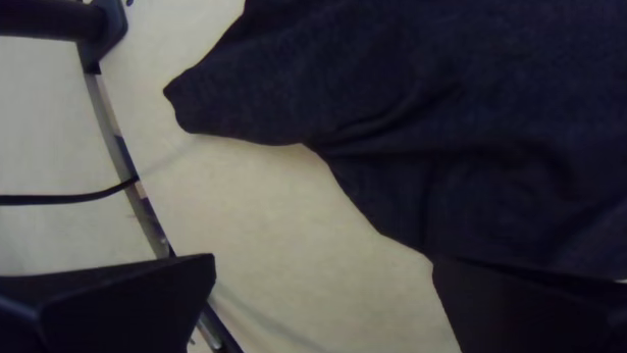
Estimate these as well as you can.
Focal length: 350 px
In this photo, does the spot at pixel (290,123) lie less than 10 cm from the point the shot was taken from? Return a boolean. False
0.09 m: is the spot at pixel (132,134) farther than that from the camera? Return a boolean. True
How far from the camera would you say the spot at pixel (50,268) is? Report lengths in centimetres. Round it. Around 28 cm
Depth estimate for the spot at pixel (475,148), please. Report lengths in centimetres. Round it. Around 14 cm
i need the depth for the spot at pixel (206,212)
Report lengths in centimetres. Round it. Around 21 cm
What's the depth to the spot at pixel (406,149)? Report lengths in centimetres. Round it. Around 15 cm
